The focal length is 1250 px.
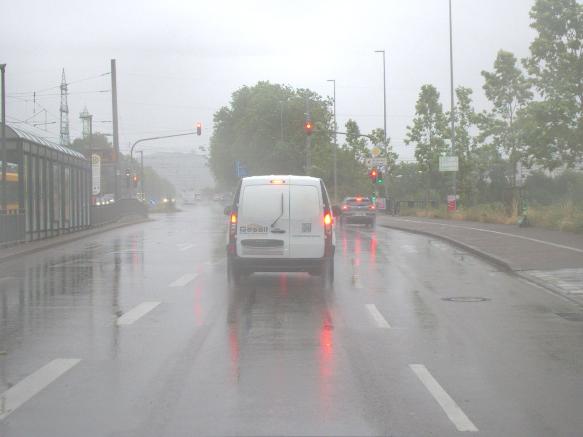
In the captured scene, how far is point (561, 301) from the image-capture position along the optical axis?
58.5 ft

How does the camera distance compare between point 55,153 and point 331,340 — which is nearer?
point 331,340

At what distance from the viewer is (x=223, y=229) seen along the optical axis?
1918 centimetres

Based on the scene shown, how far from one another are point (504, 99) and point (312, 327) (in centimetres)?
3929

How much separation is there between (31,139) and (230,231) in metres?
15.8

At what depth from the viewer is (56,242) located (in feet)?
113

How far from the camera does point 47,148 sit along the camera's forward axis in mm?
36113

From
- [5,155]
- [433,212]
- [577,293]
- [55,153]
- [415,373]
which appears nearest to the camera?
[415,373]

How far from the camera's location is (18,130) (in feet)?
110

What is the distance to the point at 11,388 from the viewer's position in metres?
9.67

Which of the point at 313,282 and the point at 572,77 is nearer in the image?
the point at 313,282

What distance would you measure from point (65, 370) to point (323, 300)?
906 centimetres

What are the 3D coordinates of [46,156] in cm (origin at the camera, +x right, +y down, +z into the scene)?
(-708, -178, 3623)

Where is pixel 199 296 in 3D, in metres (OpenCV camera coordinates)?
(-1.32, 1.12, 17.95)

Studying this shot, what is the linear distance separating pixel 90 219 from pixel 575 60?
18.4 meters

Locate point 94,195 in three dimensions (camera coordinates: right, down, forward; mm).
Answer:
(-7474, -882, 47583)

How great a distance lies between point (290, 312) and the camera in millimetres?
19252

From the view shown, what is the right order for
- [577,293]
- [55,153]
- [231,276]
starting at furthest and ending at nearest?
[55,153]
[231,276]
[577,293]

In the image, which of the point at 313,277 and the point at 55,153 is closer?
the point at 313,277

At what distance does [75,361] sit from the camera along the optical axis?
1100 centimetres

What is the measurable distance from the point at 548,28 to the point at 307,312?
26.4 m

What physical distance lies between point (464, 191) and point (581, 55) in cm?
2376

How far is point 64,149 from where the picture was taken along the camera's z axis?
129 ft
